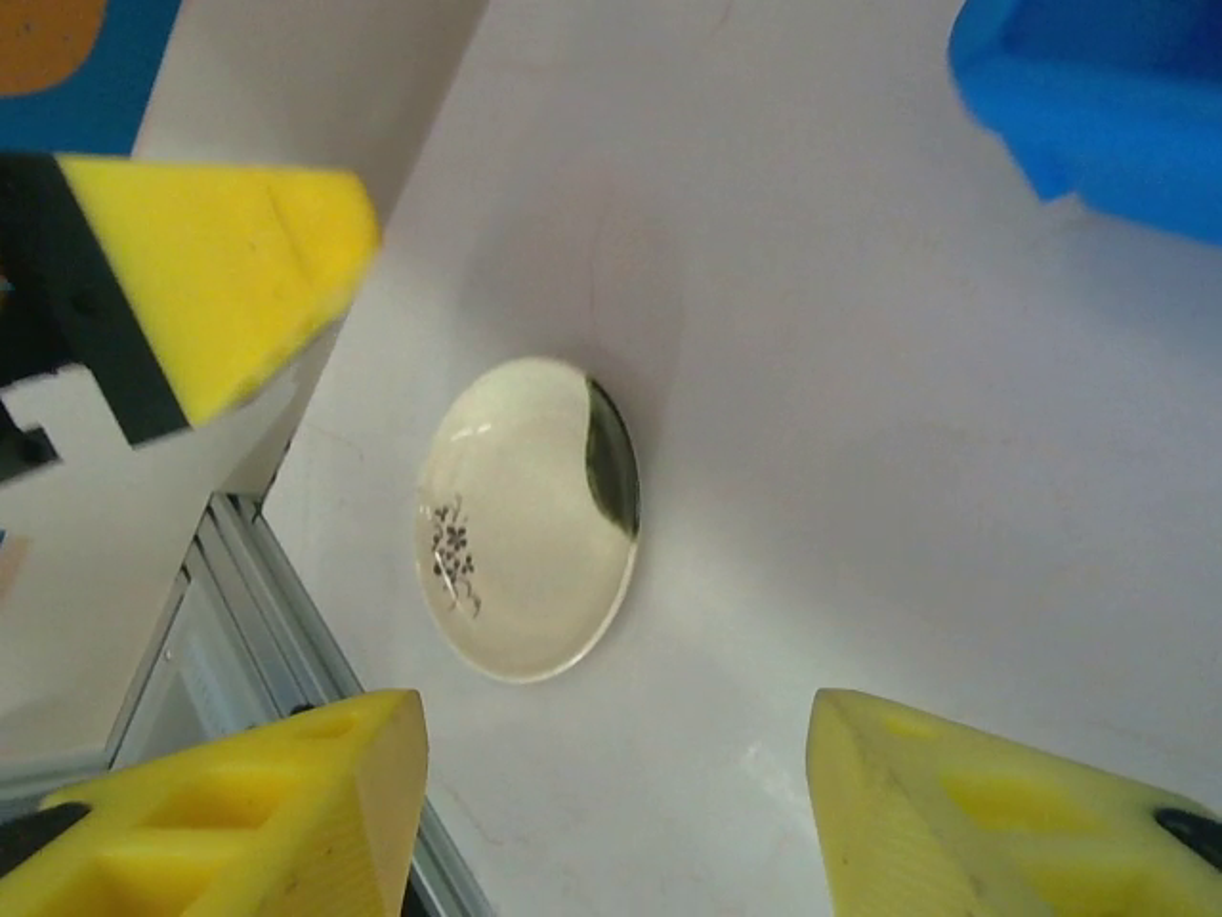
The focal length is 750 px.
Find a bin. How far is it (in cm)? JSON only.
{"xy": [1110, 96], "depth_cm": 14.7}
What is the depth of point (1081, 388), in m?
0.228
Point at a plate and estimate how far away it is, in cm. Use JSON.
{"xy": [526, 518], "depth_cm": 36.8}
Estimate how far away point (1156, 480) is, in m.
0.213
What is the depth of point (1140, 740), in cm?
20.8
